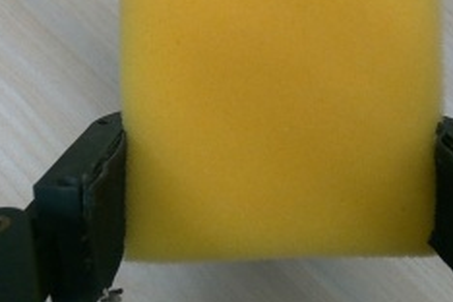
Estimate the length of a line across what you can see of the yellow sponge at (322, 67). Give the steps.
Real size: about 6.7 cm
Opposite edges: (122, 71), (439, 65)
Size in pixels = sqrt((439 - 122)^2 + (71 - 65)^2) = 317 px
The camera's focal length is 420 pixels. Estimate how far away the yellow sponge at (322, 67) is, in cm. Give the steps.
Depth = focal length * real size / size in pixels = 420 * 6.7 / 317 = 8.9 cm
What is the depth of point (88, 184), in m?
0.069
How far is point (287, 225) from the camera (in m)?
0.089
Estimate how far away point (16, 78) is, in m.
0.178
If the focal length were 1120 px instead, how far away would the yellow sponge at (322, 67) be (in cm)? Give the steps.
Depth = focal length * real size / size in pixels = 1120 * 6.7 / 317 = 23.7 cm
